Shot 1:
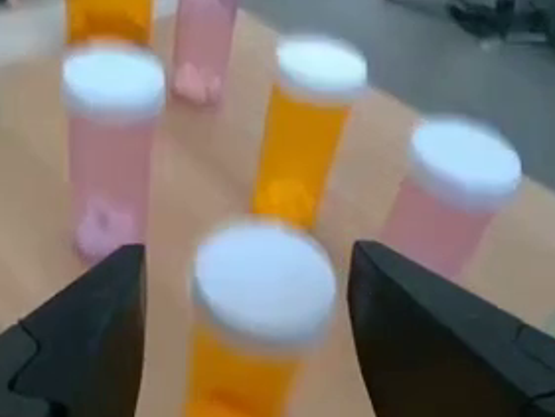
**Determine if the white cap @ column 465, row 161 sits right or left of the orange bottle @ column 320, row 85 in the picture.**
Right.

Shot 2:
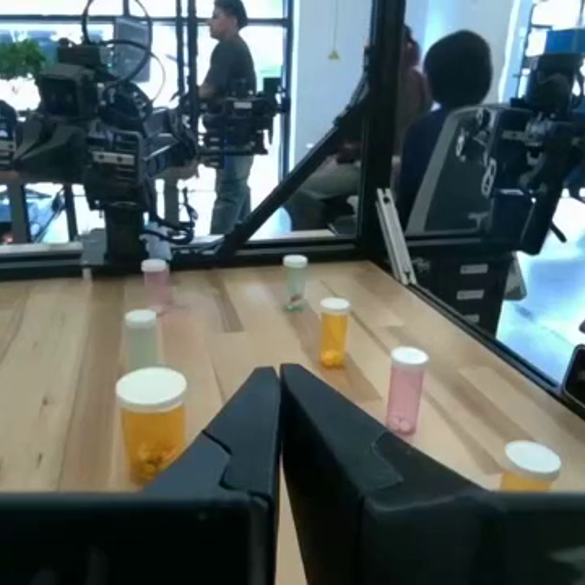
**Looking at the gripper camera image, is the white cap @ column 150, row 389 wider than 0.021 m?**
Yes.

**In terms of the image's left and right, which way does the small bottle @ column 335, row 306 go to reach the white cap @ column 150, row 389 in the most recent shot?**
Left.

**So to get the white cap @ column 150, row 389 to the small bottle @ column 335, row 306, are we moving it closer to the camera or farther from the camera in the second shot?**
Farther.

